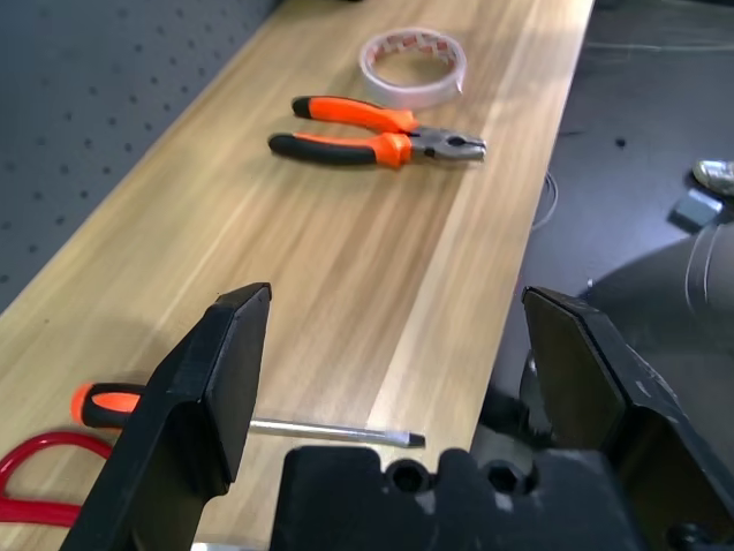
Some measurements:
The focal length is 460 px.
the spot at pixel 216,66/the slim black-and-orange-handled screwdriver at 300,429 closer to camera: the slim black-and-orange-handled screwdriver at 300,429
d(the slim black-and-orange-handled screwdriver at 300,429, the spot at pixel 216,66): 319 mm
the spot at pixel 165,499 depth (from camera): 74 mm
